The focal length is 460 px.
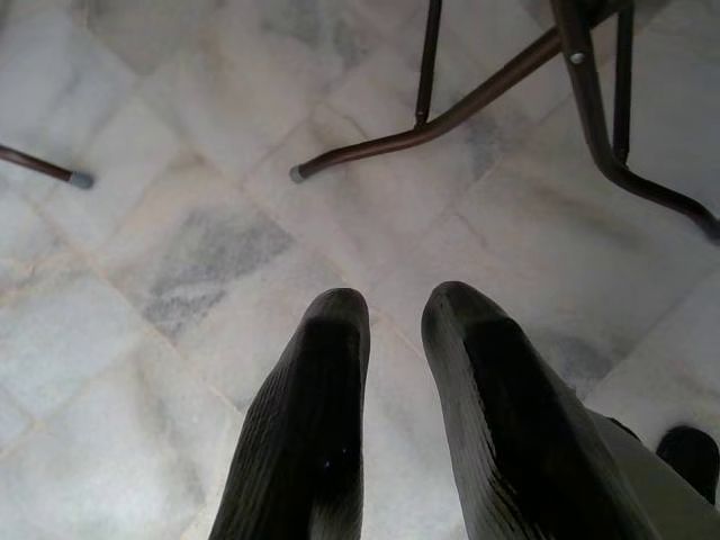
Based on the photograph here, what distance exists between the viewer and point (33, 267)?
77.2 cm

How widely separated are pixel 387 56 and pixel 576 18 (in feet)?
1.65

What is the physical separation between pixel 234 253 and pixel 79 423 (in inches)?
13.97

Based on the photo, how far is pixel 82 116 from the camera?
838 mm

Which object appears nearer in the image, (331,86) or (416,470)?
(416,470)

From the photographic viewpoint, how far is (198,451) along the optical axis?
677 mm

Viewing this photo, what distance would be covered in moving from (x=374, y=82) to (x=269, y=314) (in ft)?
1.40

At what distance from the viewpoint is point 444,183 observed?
2.331 ft

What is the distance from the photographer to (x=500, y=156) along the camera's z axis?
0.71 m

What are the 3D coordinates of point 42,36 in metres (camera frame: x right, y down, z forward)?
(-0.618, -0.445, 0.875)

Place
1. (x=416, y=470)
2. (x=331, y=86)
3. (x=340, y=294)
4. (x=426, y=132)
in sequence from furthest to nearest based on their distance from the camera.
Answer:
1. (x=331, y=86)
2. (x=416, y=470)
3. (x=426, y=132)
4. (x=340, y=294)

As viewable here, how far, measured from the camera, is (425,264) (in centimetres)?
68.9

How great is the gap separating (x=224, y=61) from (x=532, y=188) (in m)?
0.59

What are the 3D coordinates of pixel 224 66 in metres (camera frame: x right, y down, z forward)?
(-0.256, -0.369, 0.833)

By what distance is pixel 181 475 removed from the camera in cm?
67.4

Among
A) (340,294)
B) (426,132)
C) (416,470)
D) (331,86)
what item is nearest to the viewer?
(340,294)

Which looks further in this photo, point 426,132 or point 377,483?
point 377,483

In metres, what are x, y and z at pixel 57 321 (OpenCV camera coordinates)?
(-0.501, 0.085, 0.745)

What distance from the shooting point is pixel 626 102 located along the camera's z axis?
0.55 m

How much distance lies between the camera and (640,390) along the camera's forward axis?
24.64 inches

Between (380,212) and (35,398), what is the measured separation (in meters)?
0.62

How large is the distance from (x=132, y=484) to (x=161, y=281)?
0.31 meters
